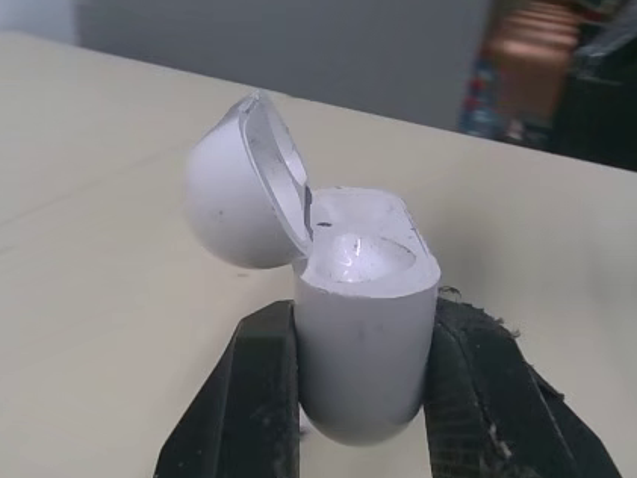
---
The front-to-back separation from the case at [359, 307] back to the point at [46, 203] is twenty-nine centimetres.
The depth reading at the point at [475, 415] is seven centimetres.
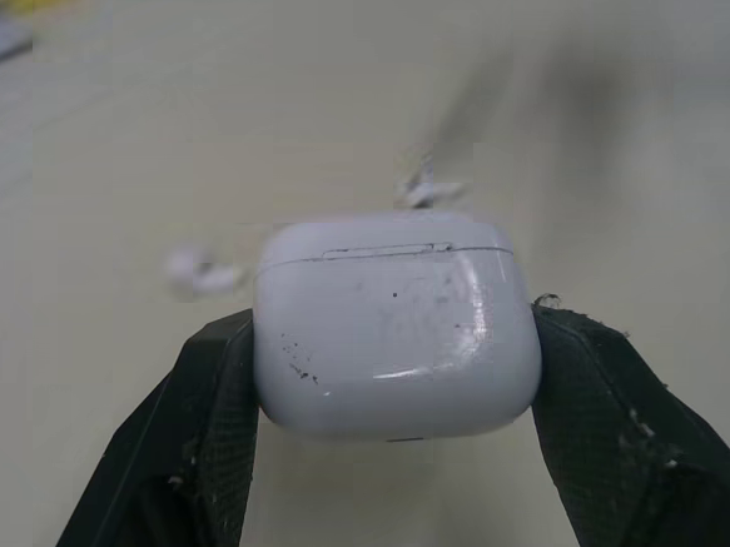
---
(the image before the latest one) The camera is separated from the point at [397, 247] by eight centimetres.
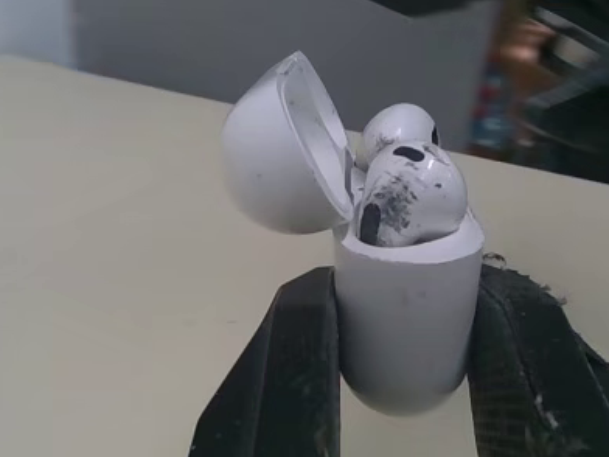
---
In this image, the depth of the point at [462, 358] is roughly eight centimetres.
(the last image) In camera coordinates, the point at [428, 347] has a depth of eight centimetres.
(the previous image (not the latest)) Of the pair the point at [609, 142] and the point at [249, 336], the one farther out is the point at [609, 142].
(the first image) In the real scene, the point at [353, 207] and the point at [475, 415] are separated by four centimetres, point to point.
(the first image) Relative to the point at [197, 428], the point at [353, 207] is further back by three centimetres.
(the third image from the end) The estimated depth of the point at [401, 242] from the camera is nine centimetres.
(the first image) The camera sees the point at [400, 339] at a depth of eight centimetres.
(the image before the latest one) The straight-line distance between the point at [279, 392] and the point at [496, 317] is four centimetres.
